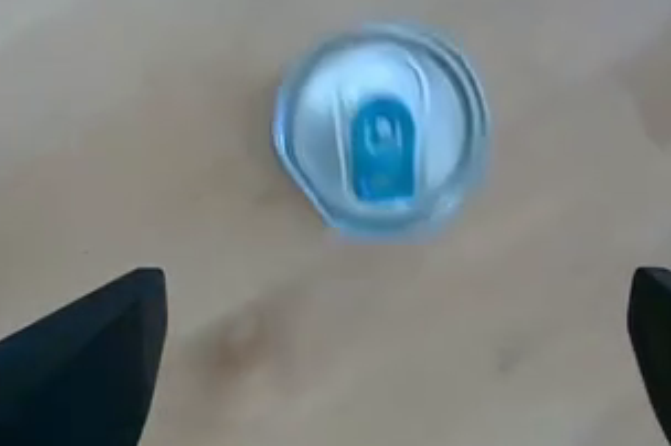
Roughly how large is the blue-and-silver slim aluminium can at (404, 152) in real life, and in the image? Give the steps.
Real span ≈ 9.2 cm
Edges: (324, 45), (451, 214)
Span in the image = √((451 - 324)² + (214 - 45)²) = 211 px
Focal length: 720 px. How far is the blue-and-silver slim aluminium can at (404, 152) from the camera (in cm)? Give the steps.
Distance = focal length × real span / span in the image = 720 × 9.2 / 211 = 31.4 cm
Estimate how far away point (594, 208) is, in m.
0.32
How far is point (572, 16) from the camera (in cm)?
31.2
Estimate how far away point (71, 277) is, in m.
0.29
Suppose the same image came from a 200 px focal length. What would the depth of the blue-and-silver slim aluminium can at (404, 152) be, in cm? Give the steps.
Distance = focal length × real span / span in the image = 200 × 9.2 / 211 = 8.7 cm
